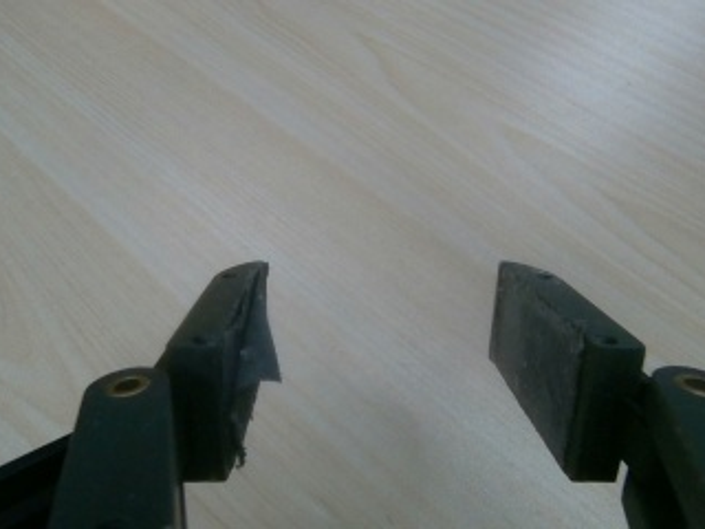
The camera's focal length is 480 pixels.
The depth of the spot at pixel (x=686, y=263) is 0.19 m.
Taking depth into account, the spot at pixel (x=516, y=111) and the spot at pixel (x=628, y=173) are 0.05 m apart.
By my estimate, the spot at pixel (x=516, y=111) is 0.22 m from the camera.
Seen from the camera, the spot at pixel (x=628, y=201) lies at a depth of 0.20 m.
The distance between the camera and the spot at pixel (x=628, y=173) comes out to 0.20 m.
The camera is separated from the spot at pixel (x=9, y=309) by 0.16 m.
